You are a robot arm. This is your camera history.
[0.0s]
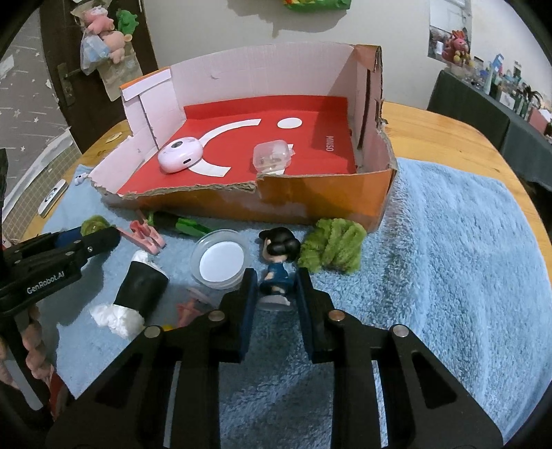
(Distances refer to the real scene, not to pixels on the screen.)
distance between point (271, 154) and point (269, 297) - 0.128 meters.
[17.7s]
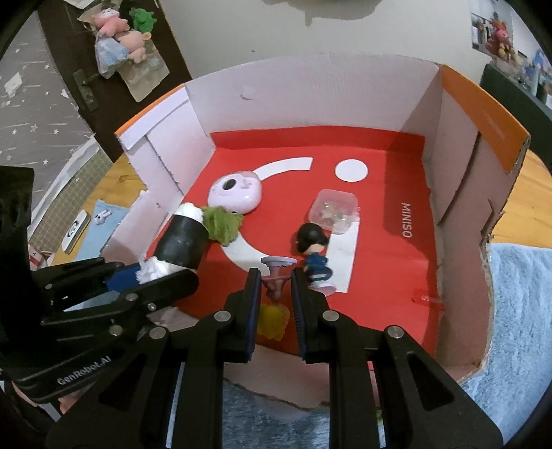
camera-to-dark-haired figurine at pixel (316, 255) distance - 0.134 meters.
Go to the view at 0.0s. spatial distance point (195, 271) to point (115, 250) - 0.095 meters.
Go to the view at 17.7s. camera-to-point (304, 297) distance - 0.092 meters.
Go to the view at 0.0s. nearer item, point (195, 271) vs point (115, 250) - Point (195, 271).
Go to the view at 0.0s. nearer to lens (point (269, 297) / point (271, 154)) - Point (269, 297).
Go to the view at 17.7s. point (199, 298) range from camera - 0.151 meters.
